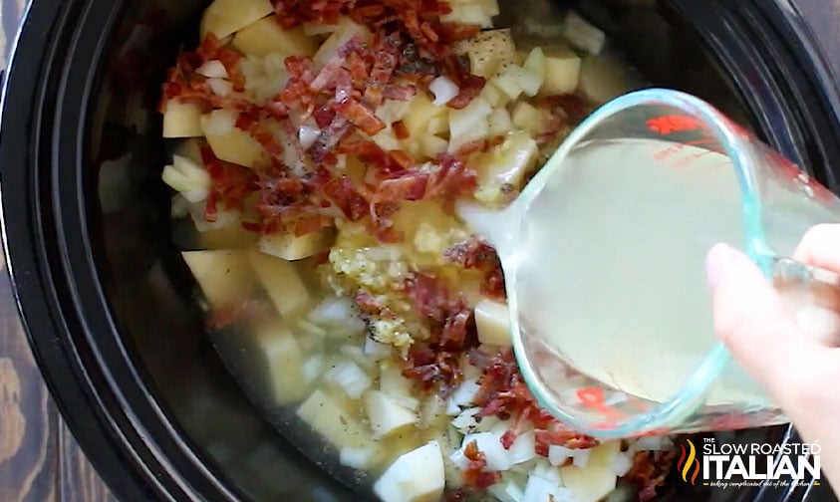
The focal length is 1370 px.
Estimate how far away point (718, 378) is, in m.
0.346
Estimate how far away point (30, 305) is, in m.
0.449
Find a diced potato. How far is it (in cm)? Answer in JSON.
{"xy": [280, 362], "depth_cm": 52.3}
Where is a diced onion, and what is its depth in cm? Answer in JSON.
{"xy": [337, 313], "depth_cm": 52.0}
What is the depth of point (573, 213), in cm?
44.0
